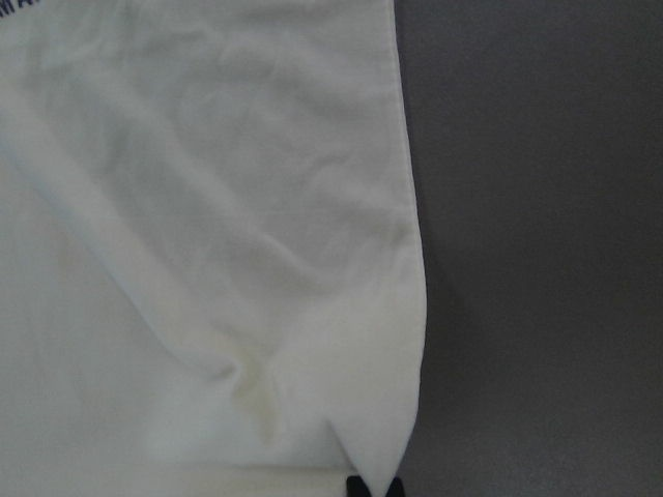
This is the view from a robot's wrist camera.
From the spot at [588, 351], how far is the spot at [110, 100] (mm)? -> Approximately 215 mm.
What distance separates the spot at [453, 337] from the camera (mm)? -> Approximately 191 mm.
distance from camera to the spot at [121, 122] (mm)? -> Approximately 196 mm.
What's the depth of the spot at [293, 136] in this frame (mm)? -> Approximately 189 mm.
